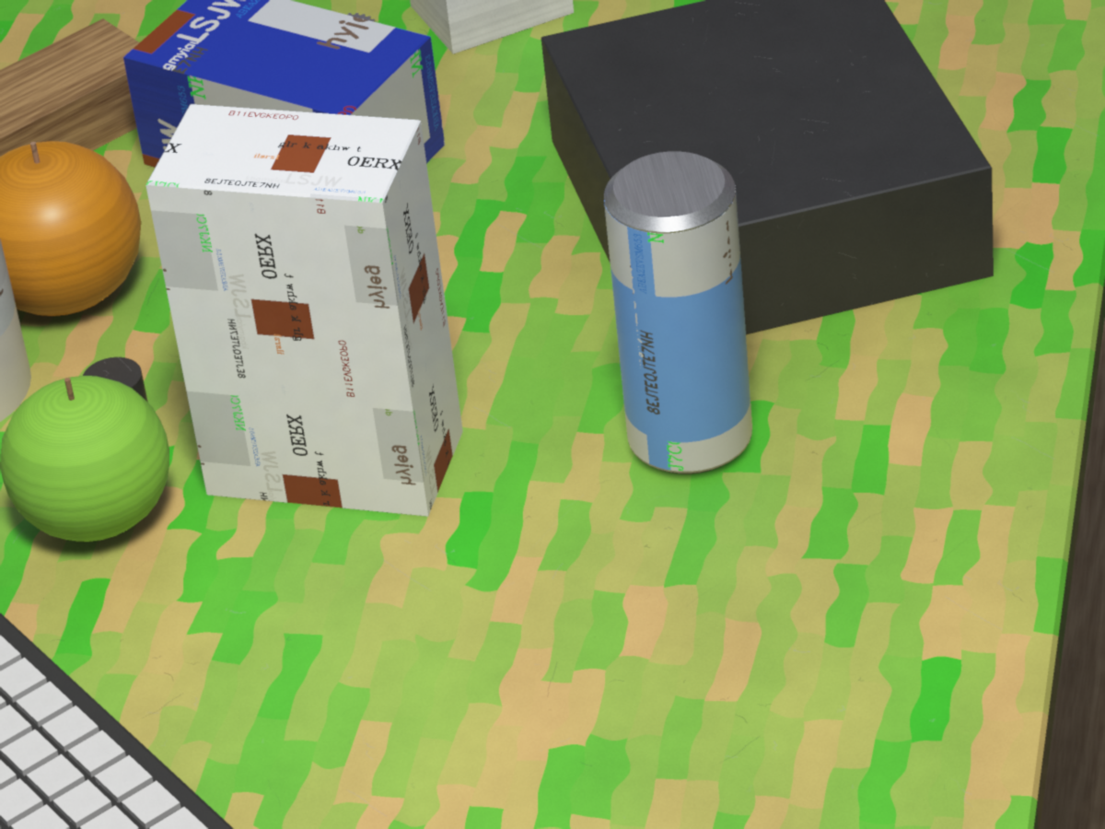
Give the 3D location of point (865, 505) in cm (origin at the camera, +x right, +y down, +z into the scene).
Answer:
(12.9, 3.7, 148.8)

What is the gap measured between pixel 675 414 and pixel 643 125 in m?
0.176

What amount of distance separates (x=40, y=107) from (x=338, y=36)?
150mm

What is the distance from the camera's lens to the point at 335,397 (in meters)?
1.475

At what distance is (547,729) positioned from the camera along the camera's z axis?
140.2cm

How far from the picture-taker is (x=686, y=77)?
1633 mm

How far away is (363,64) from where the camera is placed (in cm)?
166.1

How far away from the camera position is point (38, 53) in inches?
68.84

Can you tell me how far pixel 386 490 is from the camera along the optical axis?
59.13 inches

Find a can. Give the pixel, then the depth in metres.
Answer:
[680, 310], 1.453 metres

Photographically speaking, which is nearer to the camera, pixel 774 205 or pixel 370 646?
pixel 370 646

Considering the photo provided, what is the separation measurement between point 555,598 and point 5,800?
23.9 centimetres

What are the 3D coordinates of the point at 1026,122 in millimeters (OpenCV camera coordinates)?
(222, -136, 1687)

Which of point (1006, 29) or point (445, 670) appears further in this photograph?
point (1006, 29)

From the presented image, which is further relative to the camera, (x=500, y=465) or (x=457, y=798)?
(x=500, y=465)

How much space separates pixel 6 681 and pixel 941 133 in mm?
476

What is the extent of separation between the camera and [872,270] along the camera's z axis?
5.175ft

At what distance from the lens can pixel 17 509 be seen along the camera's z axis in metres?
1.500
